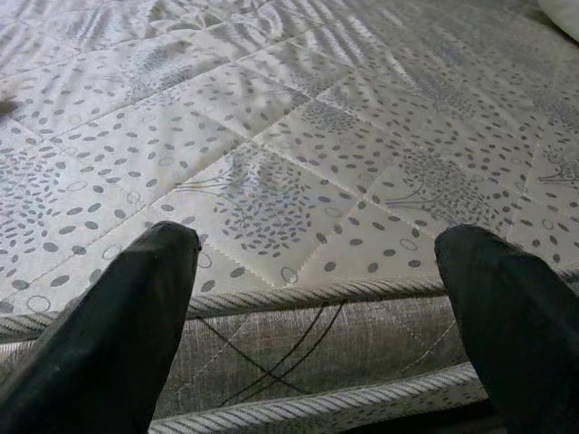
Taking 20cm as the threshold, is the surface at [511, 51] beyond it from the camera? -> yes
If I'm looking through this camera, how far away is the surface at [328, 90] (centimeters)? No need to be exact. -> 37cm
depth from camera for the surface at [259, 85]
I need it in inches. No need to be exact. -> 14in
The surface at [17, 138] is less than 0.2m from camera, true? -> no
